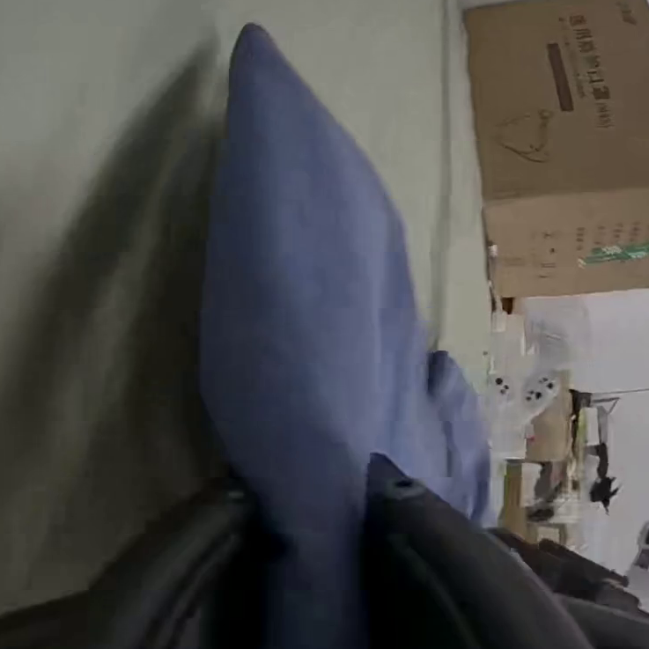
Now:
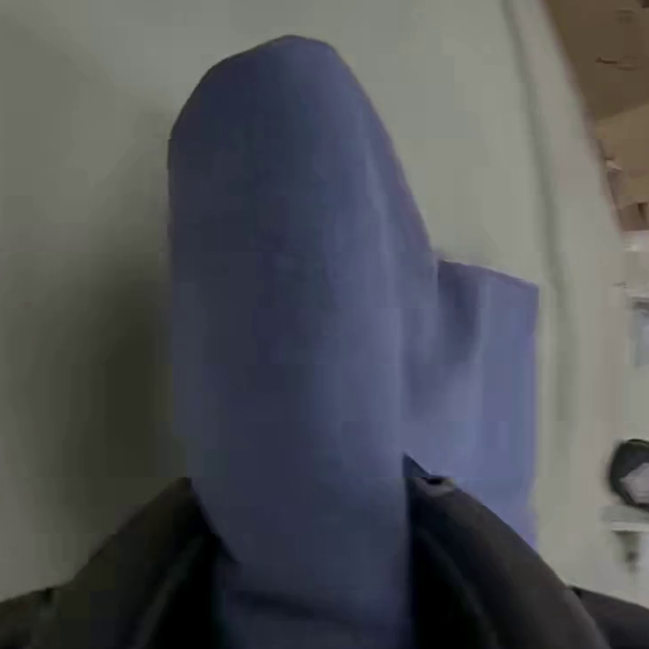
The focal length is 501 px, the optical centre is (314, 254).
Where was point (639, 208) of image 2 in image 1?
[508, 302]
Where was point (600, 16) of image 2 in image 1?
[518, 109]
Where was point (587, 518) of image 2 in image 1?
hidden
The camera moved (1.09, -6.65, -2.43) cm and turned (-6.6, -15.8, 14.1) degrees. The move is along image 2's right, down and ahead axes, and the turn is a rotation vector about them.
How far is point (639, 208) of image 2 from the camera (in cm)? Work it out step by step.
In image 1: (508, 302)
Lens distortion: too large to triangulate
Depth ≈ 116.6 cm
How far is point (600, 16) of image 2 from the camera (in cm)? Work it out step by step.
In image 1: (518, 109)
Lens distortion: too large to triangulate
Depth ≈ 82.1 cm
